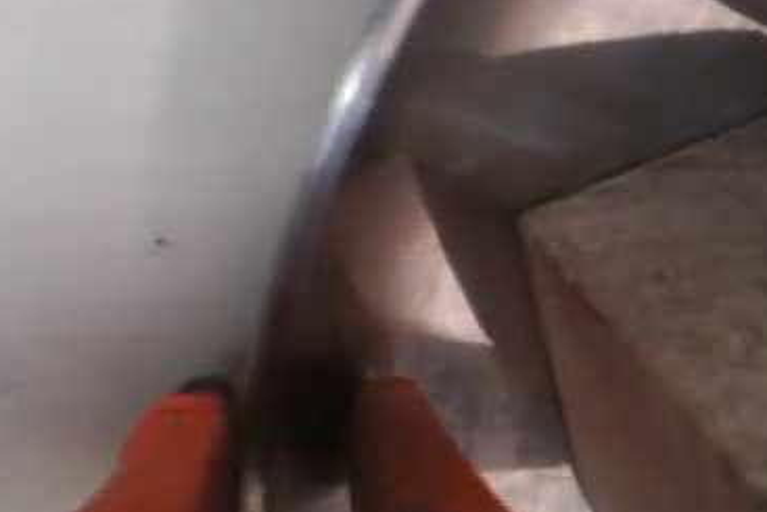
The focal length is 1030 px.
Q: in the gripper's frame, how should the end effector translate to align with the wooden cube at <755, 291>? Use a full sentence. In the plane at right angles to the fingers, the tool must move to align with the wooden cube at <755, 291> by 38 mm to the right and 32 mm up.
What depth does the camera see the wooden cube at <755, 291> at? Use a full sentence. The image puts the wooden cube at <755, 291> at a depth of 89 mm.
